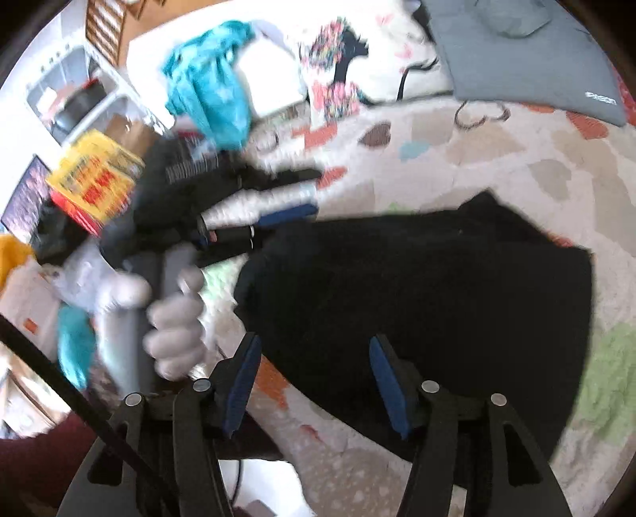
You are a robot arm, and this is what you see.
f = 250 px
What's nearer the camera in this picture, point (464, 98) or point (217, 139)? Answer in JSON.
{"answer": "point (464, 98)"}

Is point (310, 156) or point (467, 170) the nearer one? Answer in JSON.
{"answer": "point (467, 170)"}

nearer the camera? point (468, 118) or point (386, 464)
Answer in JSON.
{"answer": "point (386, 464)"}

Estimate how far from the lens point (328, 203) is. Give it in cm. Answer in JSON.
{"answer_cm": 35.8}

Give me the direct distance from point (467, 170) to point (468, 118). Give it in cm. Answer in JSON.
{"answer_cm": 14.4}

How far from point (217, 139) is point (386, 464) in cm? Answer in JSON.
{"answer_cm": 81.6}

